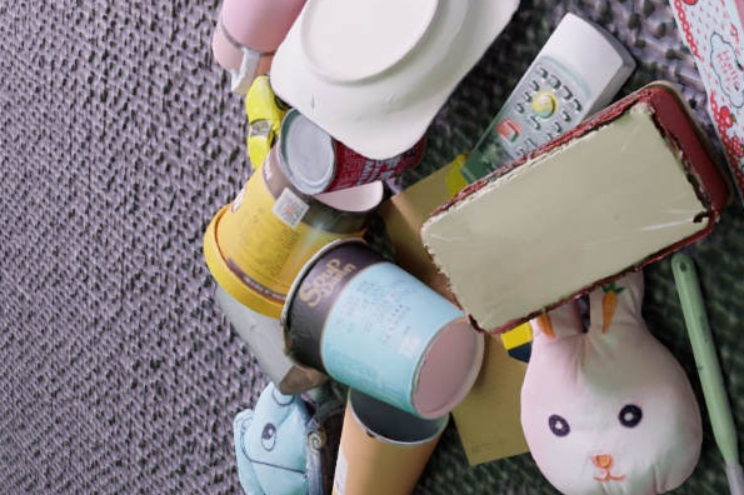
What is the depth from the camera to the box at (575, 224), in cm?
66.7
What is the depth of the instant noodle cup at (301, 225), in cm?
90.6
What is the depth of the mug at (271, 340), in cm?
98.0
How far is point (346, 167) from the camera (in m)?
0.813
